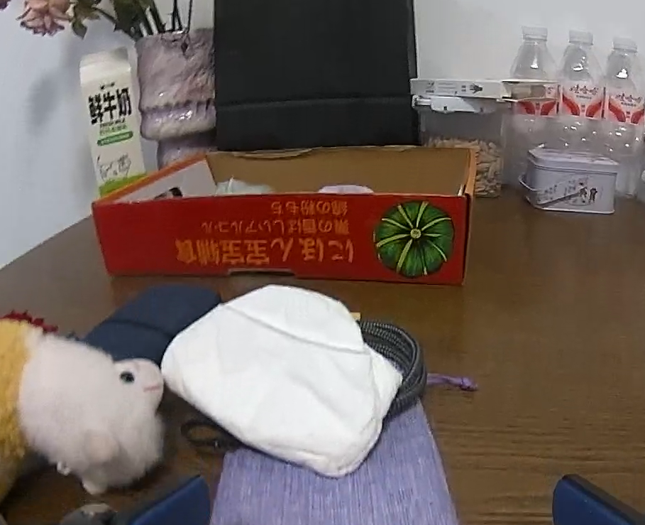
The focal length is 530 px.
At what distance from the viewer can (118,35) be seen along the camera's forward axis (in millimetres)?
775

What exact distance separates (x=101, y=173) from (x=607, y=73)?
2.250ft

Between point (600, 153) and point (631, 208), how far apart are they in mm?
84

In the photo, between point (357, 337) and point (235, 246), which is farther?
point (235, 246)

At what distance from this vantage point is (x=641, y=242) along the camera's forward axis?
46.1 cm

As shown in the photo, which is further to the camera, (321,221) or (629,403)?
(321,221)

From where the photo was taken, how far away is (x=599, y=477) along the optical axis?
192 mm

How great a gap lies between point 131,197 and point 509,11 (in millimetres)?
525

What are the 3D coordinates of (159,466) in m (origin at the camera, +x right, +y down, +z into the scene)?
(-0.079, 0.092, 0.227)

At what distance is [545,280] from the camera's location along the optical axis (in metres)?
0.39

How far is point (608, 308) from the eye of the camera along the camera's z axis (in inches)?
13.27

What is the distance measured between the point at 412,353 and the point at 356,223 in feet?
0.48

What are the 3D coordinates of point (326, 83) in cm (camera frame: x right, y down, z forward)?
(0.1, -21.9, 61.8)

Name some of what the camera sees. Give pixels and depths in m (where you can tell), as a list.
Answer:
- red cardboard box [283,243]: 0.407 m
- black paper bag [315,47]: 0.606 m
- coiled grey cable [404,356]
- milk carton [113,122]: 0.661 m
- brown wooden tabletop [631,353]: 0.281 m
- white cloth bag [290,374]: 0.231 m

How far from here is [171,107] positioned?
0.66m

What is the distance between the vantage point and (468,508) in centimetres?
18.8

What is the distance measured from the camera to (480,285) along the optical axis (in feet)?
1.26

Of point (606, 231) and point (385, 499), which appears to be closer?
point (385, 499)
